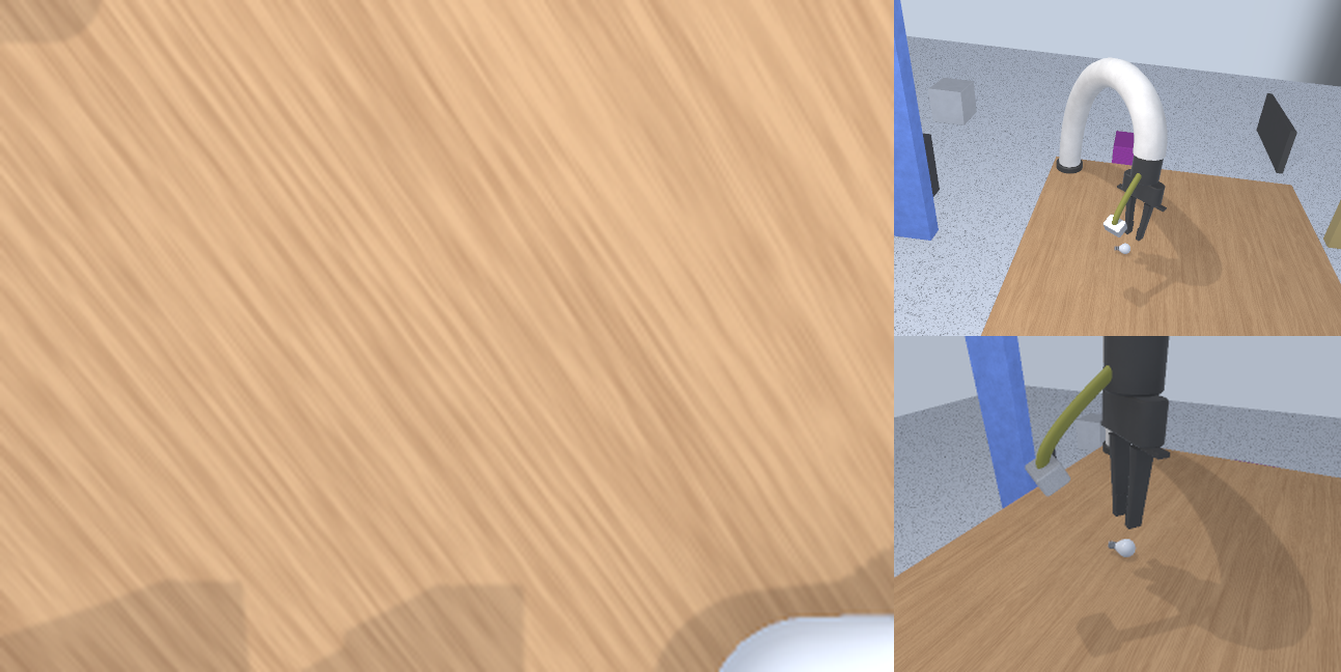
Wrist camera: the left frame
Question: Less than 8.3 cm between the lens and the spot at pixel (312, 379)? Yes or no?
Answer: no

Question: In the actual world, the spot at pixel (865, 433) is how far from the spot at pixel (207, 326), in centimeters?
Answer: approx. 8.0 cm

Question: What's the distance from my viewpoint to the spot at pixel (471, 36), in centimeters?
Answer: approx. 16.8 cm

Question: how far away is the spot at pixel (471, 36) from the spot at pixel (672, 70)
(Unit: centimeters)
Answer: approx. 2.2 cm

Question: Please estimate how far the spot at pixel (155, 98) lies from the spot at pixel (312, 379). (Unit: centimeters)
Answer: approx. 3.7 cm

Question: How far does the spot at pixel (672, 70) lie from the point of view of this shot, in centimeters?
Answer: approx. 16.8 cm

